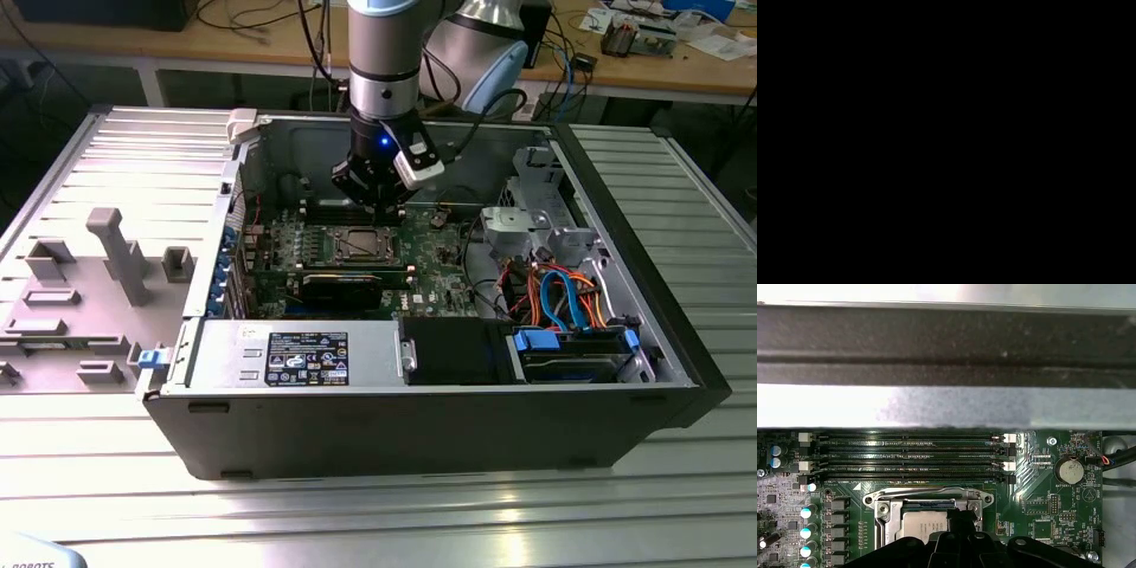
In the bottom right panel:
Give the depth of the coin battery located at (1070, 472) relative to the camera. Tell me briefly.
18.4 cm from the camera.

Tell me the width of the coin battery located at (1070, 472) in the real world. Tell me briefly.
About 2.3 cm, judging by the image.

